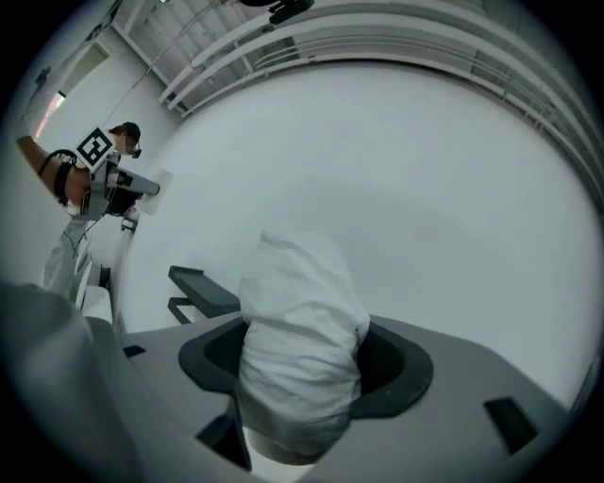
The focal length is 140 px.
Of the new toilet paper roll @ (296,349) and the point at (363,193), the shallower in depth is the new toilet paper roll @ (296,349).
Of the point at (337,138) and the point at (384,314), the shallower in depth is the point at (384,314).
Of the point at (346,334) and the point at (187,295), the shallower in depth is the point at (346,334).
